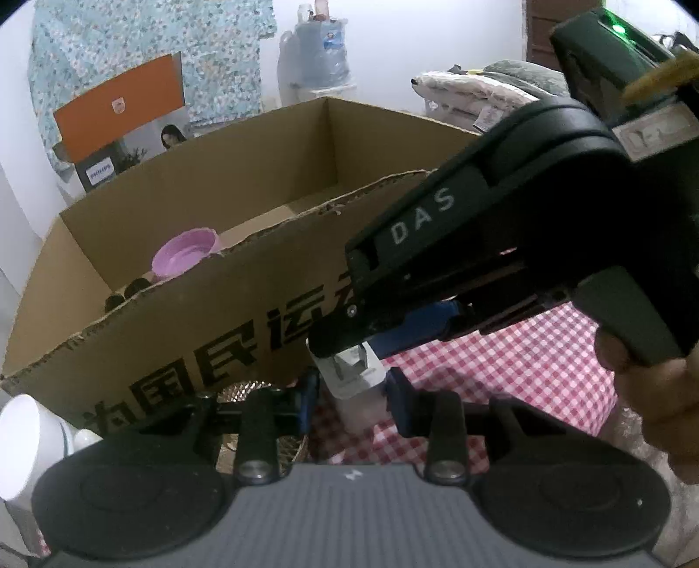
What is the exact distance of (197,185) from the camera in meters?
0.29

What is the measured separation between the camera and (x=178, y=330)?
0.13 metres

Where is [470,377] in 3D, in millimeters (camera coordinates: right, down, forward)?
(75, 51, 195)

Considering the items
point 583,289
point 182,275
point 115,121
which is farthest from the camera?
point 115,121

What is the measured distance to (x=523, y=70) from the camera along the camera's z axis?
2.072 feet

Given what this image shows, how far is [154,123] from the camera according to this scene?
0.87 metres

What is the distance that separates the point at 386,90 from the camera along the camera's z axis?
1832 millimetres

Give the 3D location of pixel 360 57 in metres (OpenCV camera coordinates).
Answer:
(0.041, -1.471, 1.600)

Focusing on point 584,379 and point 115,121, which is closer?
point 584,379

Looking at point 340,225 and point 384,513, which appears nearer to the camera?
point 384,513

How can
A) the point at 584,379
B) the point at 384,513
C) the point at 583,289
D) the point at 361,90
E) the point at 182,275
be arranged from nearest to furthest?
the point at 384,513, the point at 583,289, the point at 182,275, the point at 584,379, the point at 361,90

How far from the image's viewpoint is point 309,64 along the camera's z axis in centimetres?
142.9

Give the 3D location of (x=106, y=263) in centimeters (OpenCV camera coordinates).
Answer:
(-26.6, -3.7, 27.5)

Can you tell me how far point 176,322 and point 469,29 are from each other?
2743 millimetres

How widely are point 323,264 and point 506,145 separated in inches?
4.27

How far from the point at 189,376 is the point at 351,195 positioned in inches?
4.78

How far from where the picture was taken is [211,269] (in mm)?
123

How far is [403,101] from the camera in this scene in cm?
194.2

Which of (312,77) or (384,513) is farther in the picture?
(312,77)

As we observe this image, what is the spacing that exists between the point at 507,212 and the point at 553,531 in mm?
64

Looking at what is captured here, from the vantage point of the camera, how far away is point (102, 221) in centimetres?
25.2

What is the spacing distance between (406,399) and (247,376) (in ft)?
0.35

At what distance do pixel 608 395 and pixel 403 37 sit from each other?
2.27 m
